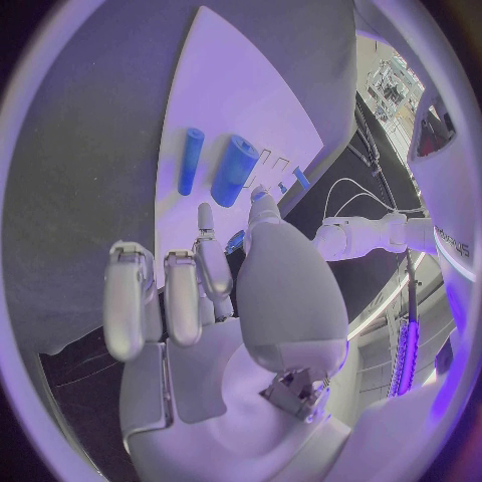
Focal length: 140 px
**For a 0.55 inches opening, is the thick blue cylinder narrow enough? Reply YES or NO.**
NO.

**camera to the thick blue cylinder distance pls
Report lengths in inches.**
5.0 inches.

